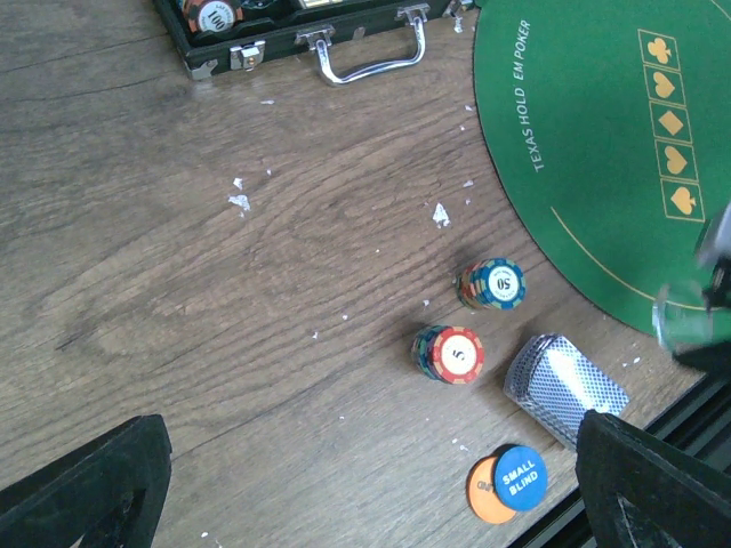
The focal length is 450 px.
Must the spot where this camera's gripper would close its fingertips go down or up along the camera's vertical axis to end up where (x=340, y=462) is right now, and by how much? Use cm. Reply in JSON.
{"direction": "down", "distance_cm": 9.7}

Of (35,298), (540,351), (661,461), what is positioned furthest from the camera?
(540,351)

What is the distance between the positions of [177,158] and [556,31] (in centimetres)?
40.1

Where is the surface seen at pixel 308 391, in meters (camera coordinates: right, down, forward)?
(-0.044, 0.081, 0.321)

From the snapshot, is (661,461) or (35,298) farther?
(35,298)

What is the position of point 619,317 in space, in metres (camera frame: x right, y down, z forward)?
(0.234, 0.037, 0.416)

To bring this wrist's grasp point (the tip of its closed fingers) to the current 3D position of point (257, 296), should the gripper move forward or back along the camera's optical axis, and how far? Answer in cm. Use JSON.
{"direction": "forward", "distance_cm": 22.7}

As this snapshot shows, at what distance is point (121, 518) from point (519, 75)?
46.9 centimetres

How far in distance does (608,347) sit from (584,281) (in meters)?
0.064

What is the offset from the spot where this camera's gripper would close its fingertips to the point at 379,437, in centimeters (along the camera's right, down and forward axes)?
(0.7, 8.3, 23.5)

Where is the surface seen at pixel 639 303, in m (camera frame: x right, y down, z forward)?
(0.259, 0.024, 0.427)

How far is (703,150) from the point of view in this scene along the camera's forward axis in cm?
49.6

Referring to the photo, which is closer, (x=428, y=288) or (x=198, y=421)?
(x=198, y=421)

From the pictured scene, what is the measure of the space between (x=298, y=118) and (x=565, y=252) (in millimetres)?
265

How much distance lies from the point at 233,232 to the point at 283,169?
0.064 metres

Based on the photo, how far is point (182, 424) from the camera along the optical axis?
29.2 centimetres

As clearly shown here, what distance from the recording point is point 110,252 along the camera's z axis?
0.978 feet

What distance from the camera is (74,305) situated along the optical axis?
0.286 meters

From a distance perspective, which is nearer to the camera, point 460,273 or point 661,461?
point 661,461

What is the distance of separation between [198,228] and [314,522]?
22.0cm

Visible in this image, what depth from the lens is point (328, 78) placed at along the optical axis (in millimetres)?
358

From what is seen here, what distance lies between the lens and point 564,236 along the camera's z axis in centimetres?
41.4

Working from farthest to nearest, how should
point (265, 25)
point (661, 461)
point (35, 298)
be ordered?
point (265, 25), point (35, 298), point (661, 461)

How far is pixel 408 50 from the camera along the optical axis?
0.403m

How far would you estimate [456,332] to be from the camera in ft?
1.033

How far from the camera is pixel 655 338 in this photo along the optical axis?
427 mm

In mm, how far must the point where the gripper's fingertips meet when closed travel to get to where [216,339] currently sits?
238
